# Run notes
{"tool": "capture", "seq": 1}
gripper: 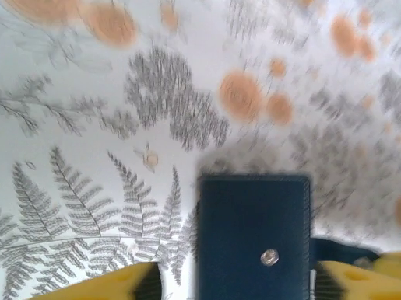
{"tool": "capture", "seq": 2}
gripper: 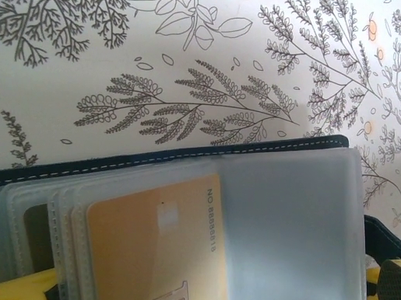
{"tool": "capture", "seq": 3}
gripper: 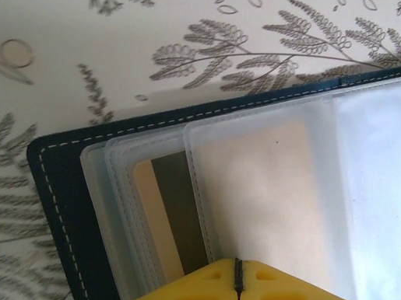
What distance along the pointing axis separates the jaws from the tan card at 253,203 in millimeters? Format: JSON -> {"estimate_mm": 11}
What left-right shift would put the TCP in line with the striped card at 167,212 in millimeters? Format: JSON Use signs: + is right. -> {"right_mm": -21}
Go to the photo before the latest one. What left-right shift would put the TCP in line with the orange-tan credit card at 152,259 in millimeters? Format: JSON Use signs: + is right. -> {"right_mm": -28}
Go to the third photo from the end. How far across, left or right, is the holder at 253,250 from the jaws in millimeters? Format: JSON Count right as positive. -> {"right_mm": 12}
